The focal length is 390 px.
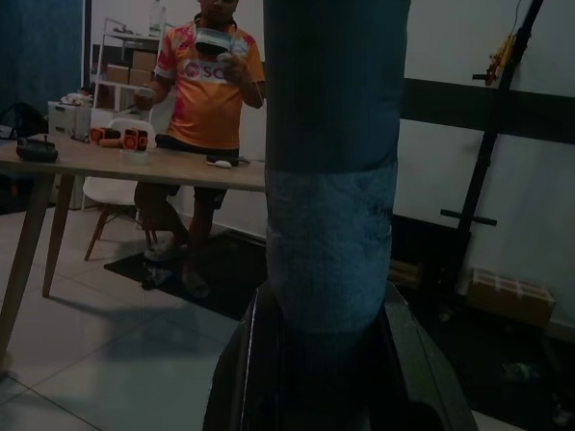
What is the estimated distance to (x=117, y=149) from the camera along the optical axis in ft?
4.633

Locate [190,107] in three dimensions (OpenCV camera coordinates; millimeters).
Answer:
(-402, -448, 1613)

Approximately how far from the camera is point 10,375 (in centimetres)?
114.8

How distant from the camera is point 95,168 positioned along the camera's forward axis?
3.418ft

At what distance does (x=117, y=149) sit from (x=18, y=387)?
2.642 ft

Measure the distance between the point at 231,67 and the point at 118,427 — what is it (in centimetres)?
119.7

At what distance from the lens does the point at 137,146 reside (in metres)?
1.419

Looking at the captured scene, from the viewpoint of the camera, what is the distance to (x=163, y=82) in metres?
1.664

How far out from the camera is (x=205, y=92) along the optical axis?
5.259 ft

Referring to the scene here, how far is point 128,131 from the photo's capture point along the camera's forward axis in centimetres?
140.9

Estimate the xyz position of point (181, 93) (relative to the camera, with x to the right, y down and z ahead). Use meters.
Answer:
(-0.442, -0.509, 1.627)

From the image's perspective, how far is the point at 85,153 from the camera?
4.060 ft

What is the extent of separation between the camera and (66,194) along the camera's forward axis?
57.04 inches

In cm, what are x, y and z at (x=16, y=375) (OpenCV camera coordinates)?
(-79.9, 47.4, 115.3)

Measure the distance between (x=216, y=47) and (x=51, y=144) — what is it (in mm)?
772
